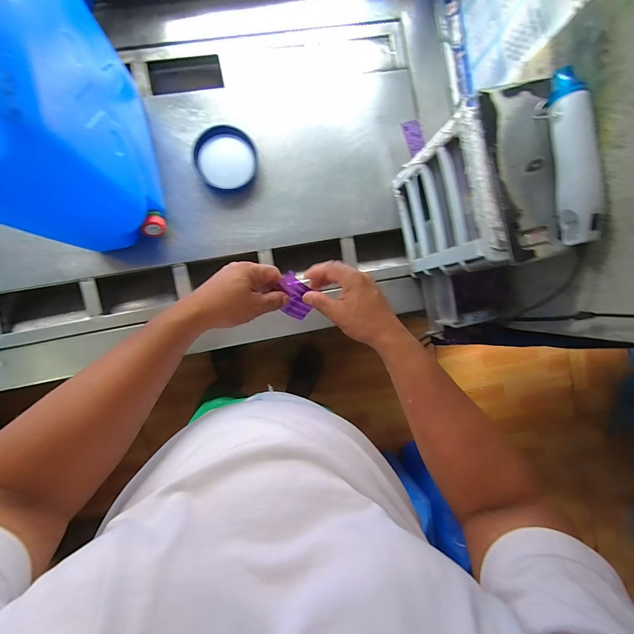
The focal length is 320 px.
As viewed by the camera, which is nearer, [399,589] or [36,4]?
[399,589]

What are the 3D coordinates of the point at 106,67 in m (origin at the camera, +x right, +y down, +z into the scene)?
(-0.297, -0.352, 0.452)

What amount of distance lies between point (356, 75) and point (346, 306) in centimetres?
55.9

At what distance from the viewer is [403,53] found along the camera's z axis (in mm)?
658

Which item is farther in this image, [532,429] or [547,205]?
[532,429]

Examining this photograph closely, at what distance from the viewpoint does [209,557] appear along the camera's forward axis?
0.189m

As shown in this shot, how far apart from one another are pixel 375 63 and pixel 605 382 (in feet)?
4.648

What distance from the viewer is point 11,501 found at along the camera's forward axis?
23.3 cm

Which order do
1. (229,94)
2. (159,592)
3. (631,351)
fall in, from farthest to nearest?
(631,351) → (229,94) → (159,592)

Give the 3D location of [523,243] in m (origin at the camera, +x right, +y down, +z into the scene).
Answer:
(0.288, -0.103, 0.446)

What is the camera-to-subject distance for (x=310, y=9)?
67.7 cm

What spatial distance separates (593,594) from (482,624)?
0.326 feet

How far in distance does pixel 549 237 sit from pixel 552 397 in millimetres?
1119

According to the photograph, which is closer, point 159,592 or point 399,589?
point 159,592

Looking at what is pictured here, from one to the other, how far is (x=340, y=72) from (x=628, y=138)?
510 mm

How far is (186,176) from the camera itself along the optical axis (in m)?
0.629

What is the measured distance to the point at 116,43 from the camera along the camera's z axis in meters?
0.589

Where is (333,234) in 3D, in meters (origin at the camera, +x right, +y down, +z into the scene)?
(0.034, -0.170, 0.662)

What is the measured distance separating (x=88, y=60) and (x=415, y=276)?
0.608 meters

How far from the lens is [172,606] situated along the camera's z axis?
0.517ft

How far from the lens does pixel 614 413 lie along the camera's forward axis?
1262 millimetres

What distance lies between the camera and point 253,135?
24.70 inches

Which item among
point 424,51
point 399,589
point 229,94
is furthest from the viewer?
point 424,51
